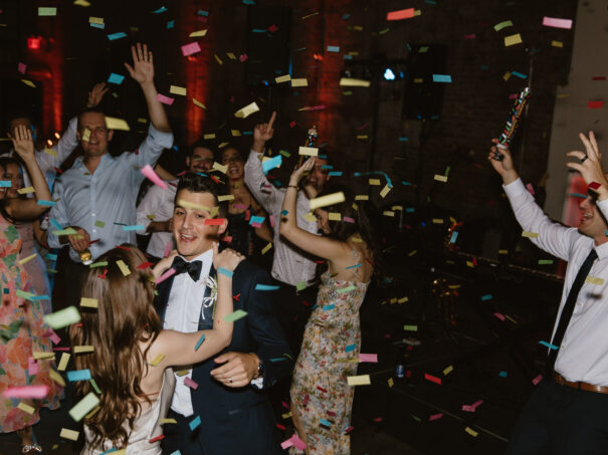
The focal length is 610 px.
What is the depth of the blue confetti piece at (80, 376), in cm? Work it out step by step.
Endpoints: (67, 377), (91, 374)
Real size ≈ 8.3 cm
Apparent size = sqrt((91 - 67)^2 + (377 - 374)^2) = 24 px
Distance = focal length * real size / apparent size = 610 * 8.3 / 24 = 211.0 cm
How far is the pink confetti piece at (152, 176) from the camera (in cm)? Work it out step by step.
Endpoints: (144, 165), (164, 189)
Real size ≈ 19.0 cm
Apparent size = sqrt((164 - 144)^2 + (189 - 165)^2) = 31 px
Distance = focal length * real size / apparent size = 610 * 19.0 / 31 = 373.9 cm
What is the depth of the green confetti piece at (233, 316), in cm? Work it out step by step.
Endpoints: (224, 321), (245, 311)
Real size ≈ 8.7 cm
Apparent size = sqrt((245 - 224)^2 + (321 - 311)^2) = 23 px
Distance = focal length * real size / apparent size = 610 * 8.7 / 23 = 230.7 cm
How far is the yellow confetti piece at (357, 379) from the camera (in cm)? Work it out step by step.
Endpoints: (347, 381), (370, 379)
Real size ≈ 12.8 cm
Apparent size = sqrt((370 - 347)^2 + (381 - 379)^2) = 23 px
Distance = focal length * real size / apparent size = 610 * 12.8 / 23 = 339.5 cm
